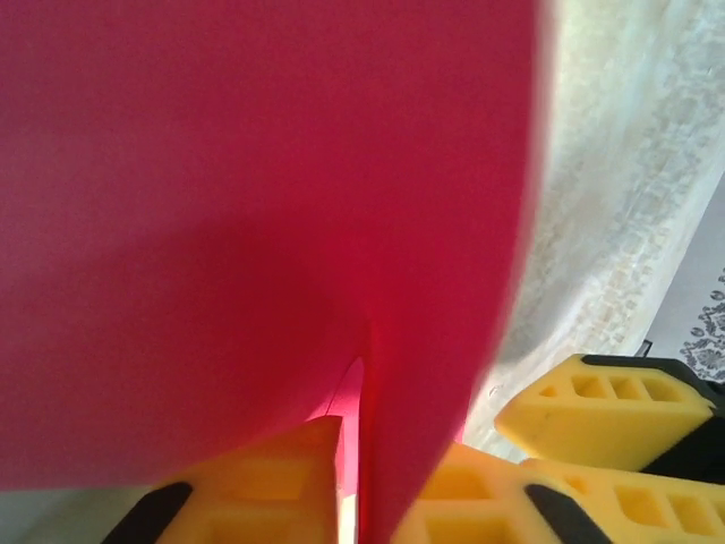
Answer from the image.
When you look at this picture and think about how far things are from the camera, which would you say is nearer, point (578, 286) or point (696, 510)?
point (696, 510)

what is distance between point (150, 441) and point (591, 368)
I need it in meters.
approximately 0.124m

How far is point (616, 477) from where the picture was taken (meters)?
approximately 0.107m

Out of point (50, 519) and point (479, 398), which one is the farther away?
point (479, 398)

